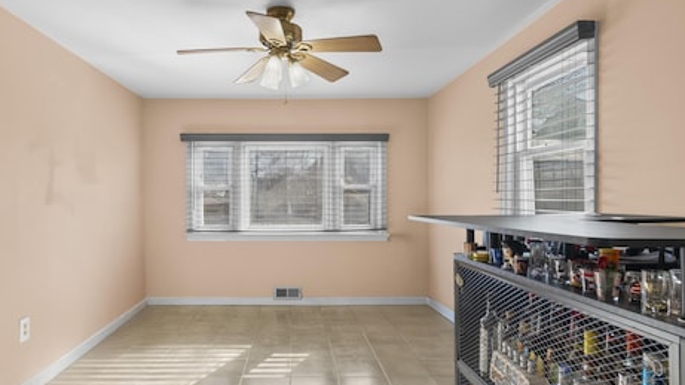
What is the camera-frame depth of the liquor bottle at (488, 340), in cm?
171.5
